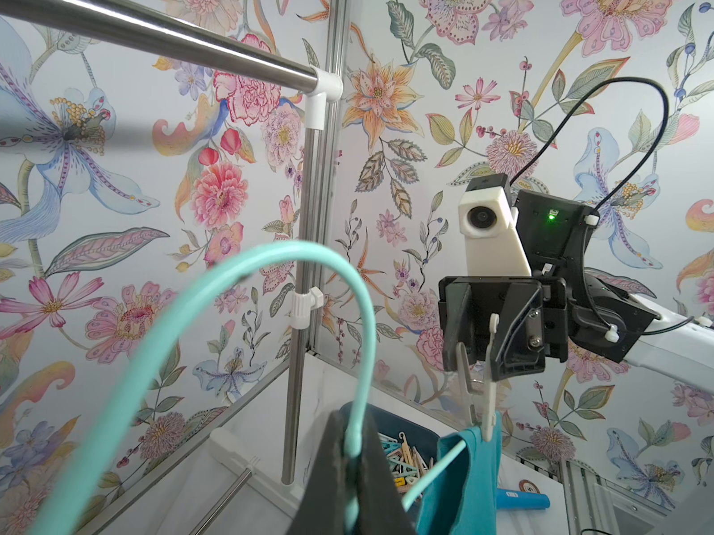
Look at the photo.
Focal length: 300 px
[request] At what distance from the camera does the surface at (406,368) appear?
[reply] About 88.1 cm
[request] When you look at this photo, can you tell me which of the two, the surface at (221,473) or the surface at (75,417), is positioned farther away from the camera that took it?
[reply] The surface at (221,473)
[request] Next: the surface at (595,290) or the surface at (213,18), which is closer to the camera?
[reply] The surface at (595,290)
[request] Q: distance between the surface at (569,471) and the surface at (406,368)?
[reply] About 42.2 cm
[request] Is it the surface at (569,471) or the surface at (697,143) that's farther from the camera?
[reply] The surface at (569,471)
